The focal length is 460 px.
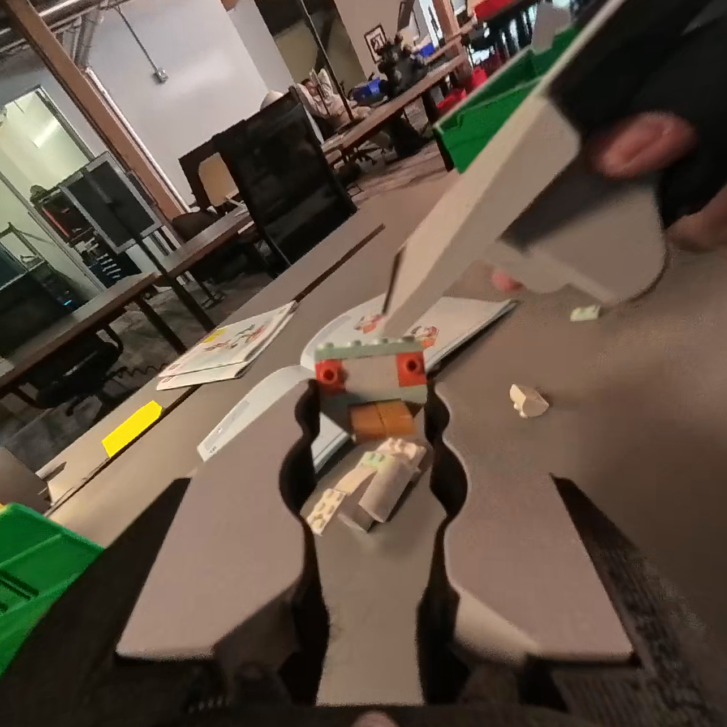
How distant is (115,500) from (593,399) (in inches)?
16.20

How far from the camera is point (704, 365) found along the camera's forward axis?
215mm

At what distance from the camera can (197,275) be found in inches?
101.45

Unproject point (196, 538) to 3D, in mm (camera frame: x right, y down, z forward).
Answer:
(-29, 31, 77)

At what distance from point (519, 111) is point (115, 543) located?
0.414 ft

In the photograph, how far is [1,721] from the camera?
0.165 ft

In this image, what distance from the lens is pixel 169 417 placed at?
518 millimetres

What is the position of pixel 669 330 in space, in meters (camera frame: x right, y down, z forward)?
(0.165, -0.015, 0.246)

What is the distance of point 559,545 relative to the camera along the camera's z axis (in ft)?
0.243

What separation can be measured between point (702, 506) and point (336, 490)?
16.1 centimetres

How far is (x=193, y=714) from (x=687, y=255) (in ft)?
1.132

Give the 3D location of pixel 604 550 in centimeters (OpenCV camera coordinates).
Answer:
(4.1, 3.3, 7.3)

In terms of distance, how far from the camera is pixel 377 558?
215mm

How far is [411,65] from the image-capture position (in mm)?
3369

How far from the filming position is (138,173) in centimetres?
475.9

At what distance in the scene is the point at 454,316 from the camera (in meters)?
0.366
